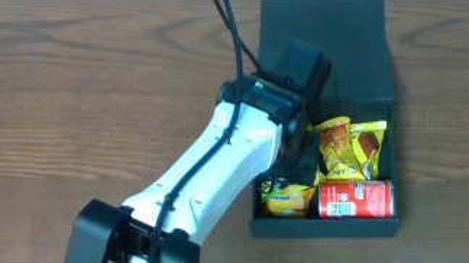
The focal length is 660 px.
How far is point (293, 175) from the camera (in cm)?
81.3
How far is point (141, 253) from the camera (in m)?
0.518
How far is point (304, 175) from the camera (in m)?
0.813
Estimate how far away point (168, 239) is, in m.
0.484
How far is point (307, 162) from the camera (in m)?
0.815
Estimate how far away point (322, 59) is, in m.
0.724
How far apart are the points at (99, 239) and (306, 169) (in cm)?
36.9
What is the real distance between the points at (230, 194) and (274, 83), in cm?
17.7
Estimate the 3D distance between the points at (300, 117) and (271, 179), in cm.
19.3
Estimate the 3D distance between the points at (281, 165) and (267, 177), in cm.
5.9
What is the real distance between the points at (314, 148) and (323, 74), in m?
0.114
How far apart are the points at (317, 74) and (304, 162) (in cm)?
12.8
